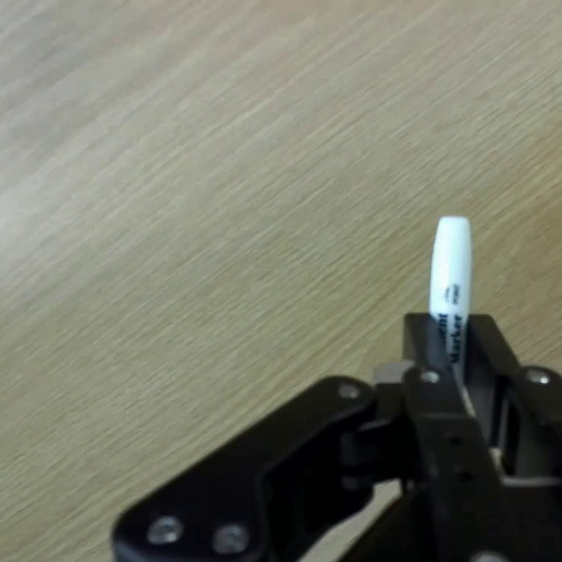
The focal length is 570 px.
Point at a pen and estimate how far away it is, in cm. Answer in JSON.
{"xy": [453, 239], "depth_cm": 16.3}
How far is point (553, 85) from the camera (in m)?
0.314
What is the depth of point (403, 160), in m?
0.317
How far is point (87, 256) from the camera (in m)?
0.316
